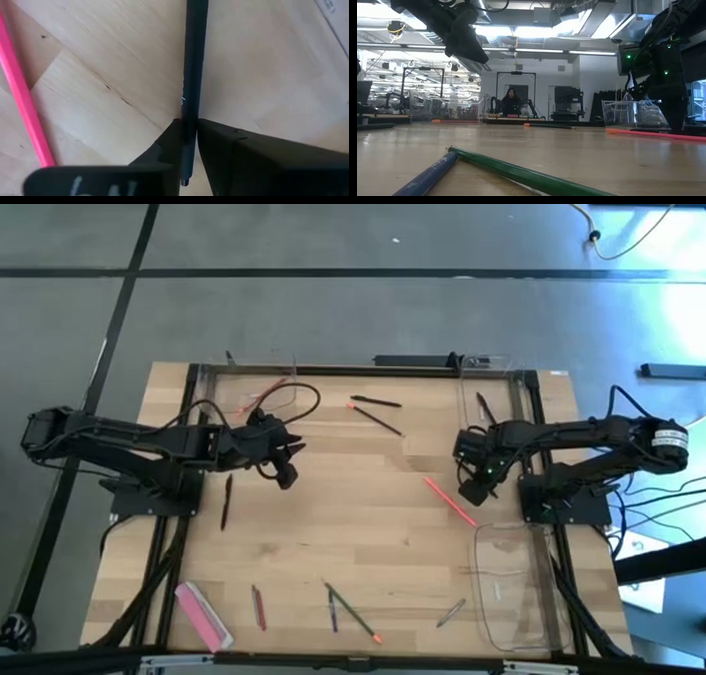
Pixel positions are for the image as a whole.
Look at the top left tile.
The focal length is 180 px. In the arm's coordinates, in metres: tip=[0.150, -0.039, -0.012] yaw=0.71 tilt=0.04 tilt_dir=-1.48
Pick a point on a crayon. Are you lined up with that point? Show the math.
Crayon: pixel (22, 93)
Spot straight below the gripper: (191, 127)
Error right in the picture ≈ -0.097 m
Error up in the picture ≈ 0.022 m
Picture right, in the arm's axes = (cos(yaw), sin(yaw)) = (cos(0.71), sin(0.71)) = (0.758, 0.652)
Picture up, in the arm's axes = (-sin(yaw), cos(yaw)) = (-0.652, 0.758)
Move = error right × picture right + error up × picture up = -0.097 × (0.758, 0.652) + 0.022 × (-0.652, 0.758) = (-0.088, -0.047) m
Goal = tip + move = (0.150, -0.039) + (-0.088, -0.047) = (0.062, -0.086) m
Distance to move = √((-0.088)² + (-0.047)²) = 0.100 m
Lined up (within 0.02 m)? 0.100 ≥ 0.02, so no
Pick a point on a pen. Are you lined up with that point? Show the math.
Pen: pixel (193, 65)
Spot straight below the gripper: (191, 127)
Error right in the picture ≈ 0.000 m
Error up in the picture ≈ 0.038 m
Picture right, in the arm's axes = (cos(yaw), sin(yaw)) = (cos(0.71), sin(0.71)) = (0.758, 0.652)
Picture up, in the arm's axes = (-sin(yaw), cos(yaw)) = (-0.652, 0.758)
Move = error right × picture right + error up × picture up = 0.000 × (0.758, 0.652) + 0.038 × (-0.652, 0.758) = (-0.025, 0.029) m
Goal = tip + move = (0.150, -0.039) + (-0.025, 0.029) = (0.125, -0.010) m
Distance to move = √((-0.025)² + 0.029²) = 0.038 m
Lined up (within 0.02 m)? 0.038 ≥ 0.02, so no
